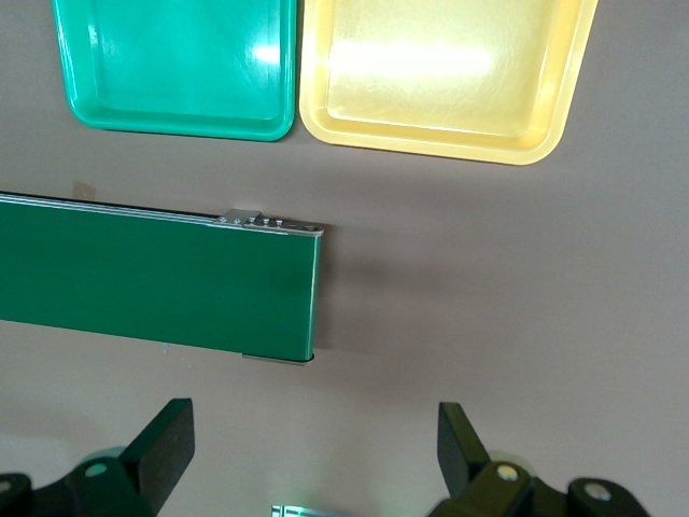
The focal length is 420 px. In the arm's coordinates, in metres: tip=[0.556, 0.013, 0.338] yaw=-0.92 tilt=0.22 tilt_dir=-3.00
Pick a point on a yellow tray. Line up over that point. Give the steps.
Yellow tray: at (447, 75)
Where the gripper would land: (366, 223)
Error right in the image ≈ 0.084 m
Error up in the image ≈ 0.158 m
Image right, in the arm's axes = (cos(yaw), sin(yaw)) = (cos(-0.92), sin(-0.92)) = (0.606, -0.796)
Image up, in the arm's axes = (-sin(yaw), cos(yaw)) = (0.796, 0.606)
Move = error right × image right + error up × image up = 0.084 × (0.606, -0.796) + 0.158 × (0.796, 0.606) = (0.177, 0.029) m
Goal = tip + move = (0.556, 0.013) + (0.177, 0.029) = (0.733, 0.042) m
Length of the move = √(0.177² + 0.029²) = 0.179 m
Lined up already (within 0.02 m)? 0.179 ≥ 0.02, so no
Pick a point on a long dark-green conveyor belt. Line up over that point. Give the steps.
Long dark-green conveyor belt: at (151, 280)
Where the gripper would land: (366, 223)
Error right in the image ≈ -0.235 m
Error up in the image ≈ -0.050 m
Image right, in the arm's axes = (cos(yaw), sin(yaw)) = (cos(-0.92), sin(-0.92)) = (0.606, -0.796)
Image up, in the arm's axes = (-sin(yaw), cos(yaw)) = (0.796, 0.606)
Move = error right × image right + error up × image up = -0.235 × (0.606, -0.796) + (-0.050) × (0.796, 0.606) = (-0.182, 0.157) m
Goal = tip + move = (0.556, 0.013) + (-0.182, 0.157) = (0.374, 0.170) m
Length of the move = √((-0.182)² + 0.157²) = 0.240 m
Lined up already (within 0.02 m)? 0.240 ≥ 0.02, so no
